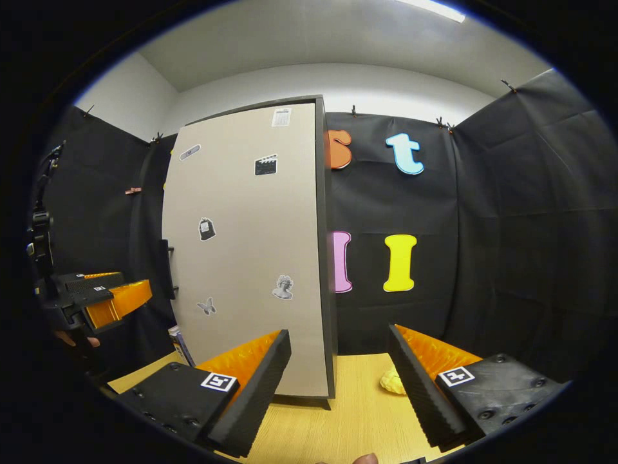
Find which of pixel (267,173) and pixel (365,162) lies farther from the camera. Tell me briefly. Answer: Pixel (365,162) lies farther out.
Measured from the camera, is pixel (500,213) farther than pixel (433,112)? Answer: no
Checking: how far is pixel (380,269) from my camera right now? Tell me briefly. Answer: Pixel (380,269) sits about 78 centimeters away.
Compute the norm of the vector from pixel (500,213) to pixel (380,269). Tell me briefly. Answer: Approximately 54 centimeters.
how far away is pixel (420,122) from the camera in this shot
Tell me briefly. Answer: Its depth is about 83 centimeters.
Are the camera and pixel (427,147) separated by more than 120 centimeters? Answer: no
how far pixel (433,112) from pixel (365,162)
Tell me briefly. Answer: It's about 75 centimeters.
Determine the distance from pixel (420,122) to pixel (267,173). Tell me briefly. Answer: Roughly 100 centimeters in a straight line.
